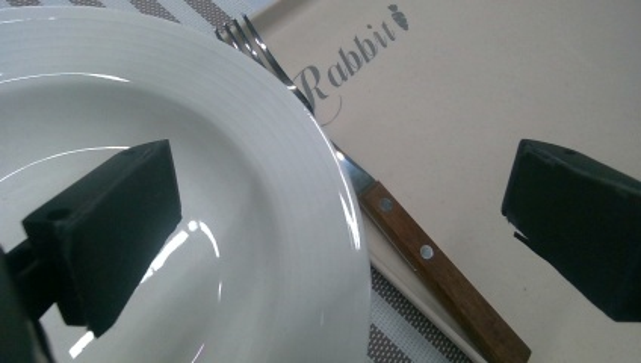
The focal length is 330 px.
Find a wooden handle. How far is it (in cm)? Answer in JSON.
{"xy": [498, 341], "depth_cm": 13.5}
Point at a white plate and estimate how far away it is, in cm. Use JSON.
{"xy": [253, 294], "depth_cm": 12.7}
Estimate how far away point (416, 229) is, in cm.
14.4
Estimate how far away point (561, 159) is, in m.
0.072
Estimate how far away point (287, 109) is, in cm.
13.3
